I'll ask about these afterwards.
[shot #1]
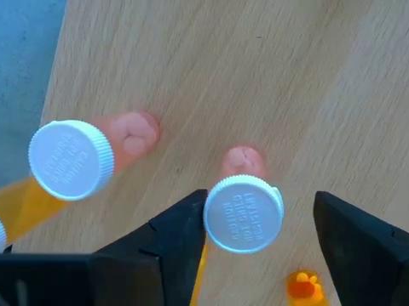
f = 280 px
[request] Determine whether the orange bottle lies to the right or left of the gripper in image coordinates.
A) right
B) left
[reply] B) left
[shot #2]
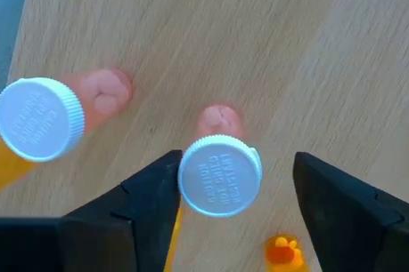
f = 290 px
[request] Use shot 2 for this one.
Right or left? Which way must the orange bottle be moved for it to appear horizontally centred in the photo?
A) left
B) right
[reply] B) right
